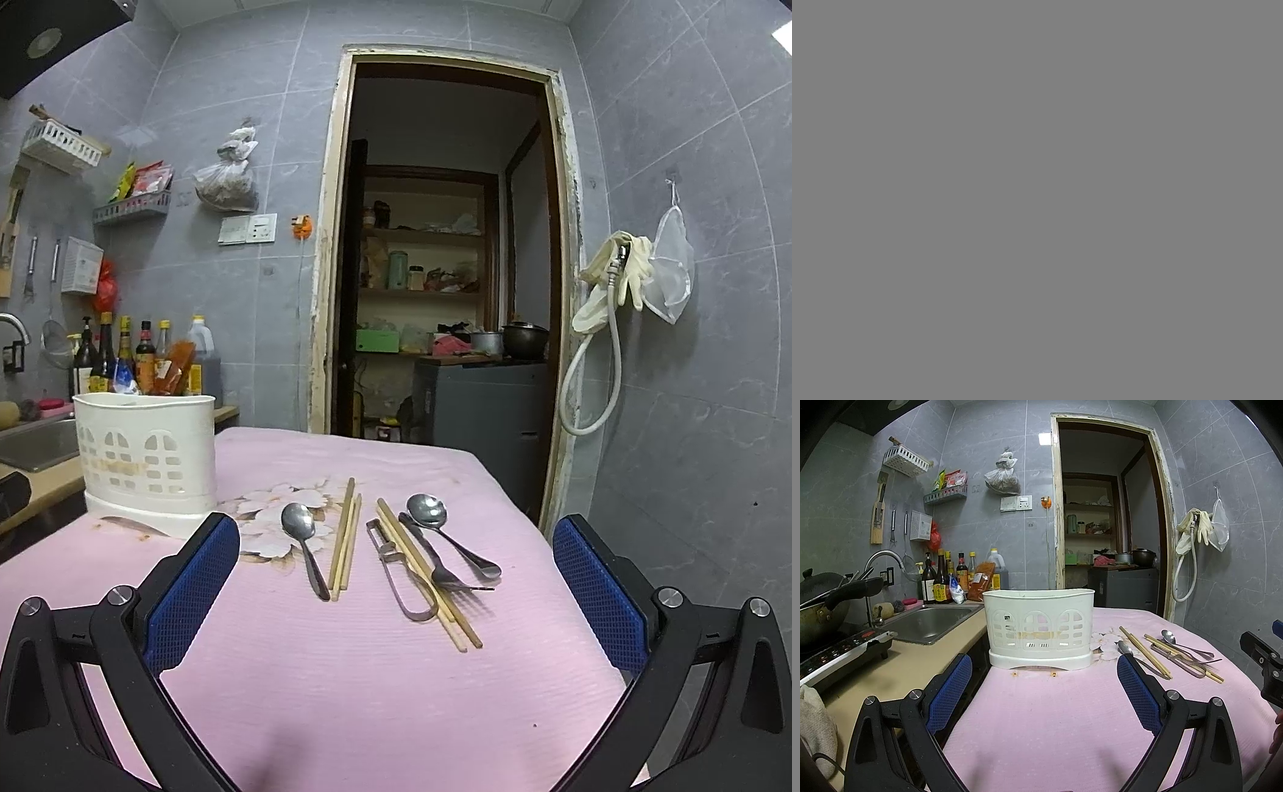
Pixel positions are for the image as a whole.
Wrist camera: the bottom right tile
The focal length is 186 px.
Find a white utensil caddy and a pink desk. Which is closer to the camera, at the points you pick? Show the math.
White utensil caddy: at (1041, 628), depth ~ 28.3 cm
Pink desk: at (1057, 732), depth ~ 16.6 cm
Comparison: 16.6 < 28.3
Closer to the camera: pink desk
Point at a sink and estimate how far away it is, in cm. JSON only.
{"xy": [930, 617], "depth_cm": 69.8}
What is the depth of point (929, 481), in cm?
79.4
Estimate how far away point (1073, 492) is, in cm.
206.0
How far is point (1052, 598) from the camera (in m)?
0.272
